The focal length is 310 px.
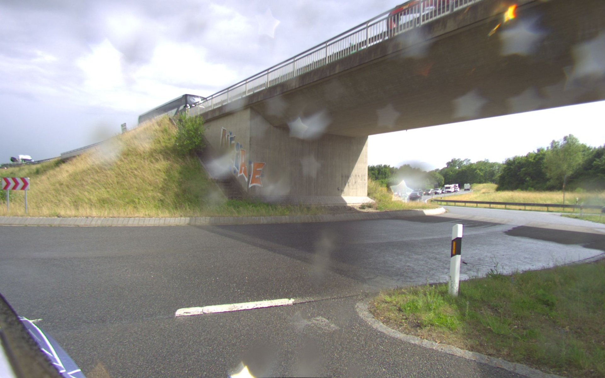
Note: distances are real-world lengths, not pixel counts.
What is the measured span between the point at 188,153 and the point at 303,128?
7.42 meters

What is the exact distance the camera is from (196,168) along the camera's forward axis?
18.6 metres

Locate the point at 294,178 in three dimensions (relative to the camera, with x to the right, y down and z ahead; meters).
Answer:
(-0.21, -0.59, 20.67)

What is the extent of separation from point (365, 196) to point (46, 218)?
20.3 meters

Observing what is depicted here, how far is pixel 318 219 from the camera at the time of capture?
13296 millimetres

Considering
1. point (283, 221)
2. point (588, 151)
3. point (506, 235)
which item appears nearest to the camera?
point (506, 235)

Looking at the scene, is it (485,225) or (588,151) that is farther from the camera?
(588,151)

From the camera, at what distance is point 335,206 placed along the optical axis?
2158 cm

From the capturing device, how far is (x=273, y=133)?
19.5 meters

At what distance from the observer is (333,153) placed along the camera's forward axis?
2307 cm

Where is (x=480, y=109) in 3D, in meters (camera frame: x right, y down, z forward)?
(9.21, -3.83, 15.87)

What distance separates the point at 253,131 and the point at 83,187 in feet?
31.4

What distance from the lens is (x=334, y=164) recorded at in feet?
75.7

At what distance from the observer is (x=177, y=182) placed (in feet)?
56.0

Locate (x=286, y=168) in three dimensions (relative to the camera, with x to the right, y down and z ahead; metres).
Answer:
(-0.72, -1.19, 20.23)

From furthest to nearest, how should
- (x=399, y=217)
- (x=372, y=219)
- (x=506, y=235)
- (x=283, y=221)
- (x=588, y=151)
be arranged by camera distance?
(x=588, y=151) > (x=399, y=217) > (x=372, y=219) > (x=283, y=221) > (x=506, y=235)

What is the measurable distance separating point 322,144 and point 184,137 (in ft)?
30.1

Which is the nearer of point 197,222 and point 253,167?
point 197,222

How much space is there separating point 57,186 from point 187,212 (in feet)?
28.3

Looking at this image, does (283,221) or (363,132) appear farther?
(363,132)

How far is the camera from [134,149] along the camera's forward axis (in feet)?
64.9

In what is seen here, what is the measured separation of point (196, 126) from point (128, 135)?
9.46 m

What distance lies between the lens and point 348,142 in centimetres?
2408
